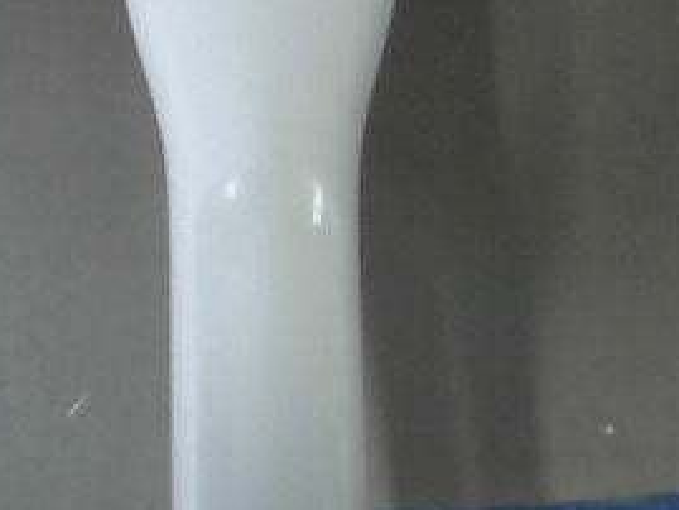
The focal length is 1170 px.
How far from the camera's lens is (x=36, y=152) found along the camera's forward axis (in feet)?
0.627

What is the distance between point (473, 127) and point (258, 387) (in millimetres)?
77

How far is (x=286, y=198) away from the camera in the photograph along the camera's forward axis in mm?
134

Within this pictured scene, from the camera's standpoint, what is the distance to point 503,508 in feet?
0.680

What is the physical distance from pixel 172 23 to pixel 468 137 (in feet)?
0.233

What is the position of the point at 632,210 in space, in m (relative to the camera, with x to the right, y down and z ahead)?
(0.047, -0.007, 0.197)

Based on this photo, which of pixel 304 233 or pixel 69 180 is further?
pixel 69 180

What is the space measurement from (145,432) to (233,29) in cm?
9.2

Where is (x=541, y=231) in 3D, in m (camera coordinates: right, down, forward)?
(0.032, -0.004, 0.197)

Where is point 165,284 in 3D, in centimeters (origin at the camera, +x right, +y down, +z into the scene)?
(-2.9, 0.5, 19.7)

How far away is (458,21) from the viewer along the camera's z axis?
0.190 meters

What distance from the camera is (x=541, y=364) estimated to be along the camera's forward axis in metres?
0.202

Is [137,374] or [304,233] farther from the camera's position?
[137,374]

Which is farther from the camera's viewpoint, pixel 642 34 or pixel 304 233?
pixel 642 34

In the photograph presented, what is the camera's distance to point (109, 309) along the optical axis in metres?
0.197

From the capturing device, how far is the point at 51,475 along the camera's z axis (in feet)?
0.666

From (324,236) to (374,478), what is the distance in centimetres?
8.1

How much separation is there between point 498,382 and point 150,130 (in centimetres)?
7.2

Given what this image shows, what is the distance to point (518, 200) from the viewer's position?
0.644ft

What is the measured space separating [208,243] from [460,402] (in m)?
0.081

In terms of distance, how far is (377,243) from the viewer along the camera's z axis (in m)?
0.197
